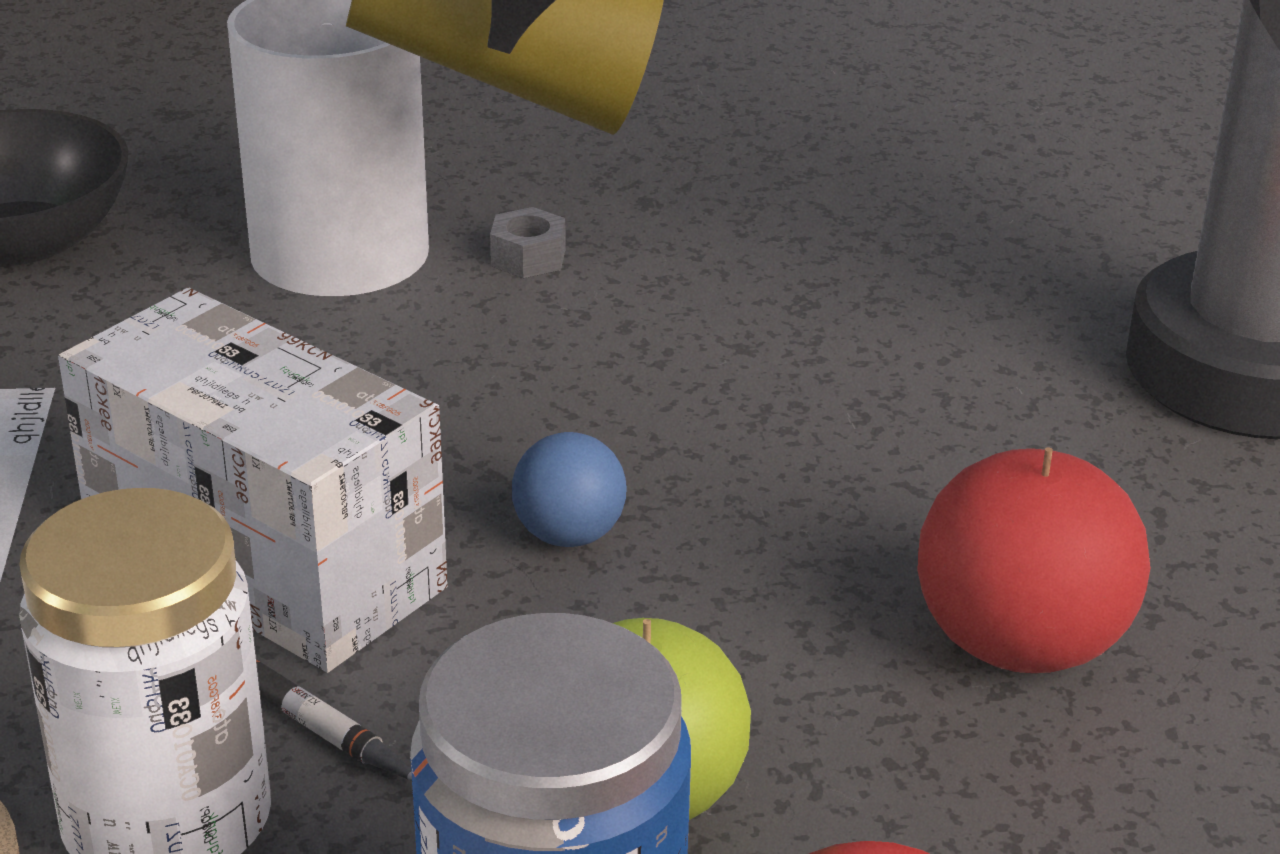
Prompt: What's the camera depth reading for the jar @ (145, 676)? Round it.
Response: The jar @ (145, 676) sits about 0.61 m away.

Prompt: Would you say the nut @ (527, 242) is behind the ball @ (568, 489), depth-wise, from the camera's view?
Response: Yep.

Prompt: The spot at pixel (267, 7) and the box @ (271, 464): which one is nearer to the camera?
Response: the box @ (271, 464)

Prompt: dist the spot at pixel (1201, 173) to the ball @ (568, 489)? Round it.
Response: About 0.45 m.

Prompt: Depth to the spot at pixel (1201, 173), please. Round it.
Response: That's 1.07 m.

